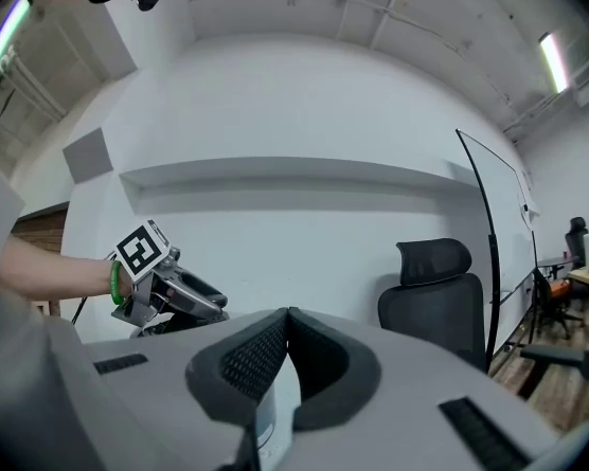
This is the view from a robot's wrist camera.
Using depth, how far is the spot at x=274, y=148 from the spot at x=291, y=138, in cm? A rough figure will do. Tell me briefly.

Close to 8 centimeters.

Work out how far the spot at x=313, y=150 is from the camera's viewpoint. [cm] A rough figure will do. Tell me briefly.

Its depth is about 54 centimeters.

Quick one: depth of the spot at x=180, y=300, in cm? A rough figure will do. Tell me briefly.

Around 19 centimeters.

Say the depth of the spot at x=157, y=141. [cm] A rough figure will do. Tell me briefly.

The camera is 48 centimeters from the spot at x=157, y=141.

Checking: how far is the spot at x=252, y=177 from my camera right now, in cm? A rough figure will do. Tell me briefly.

I'd estimate 66 centimeters.

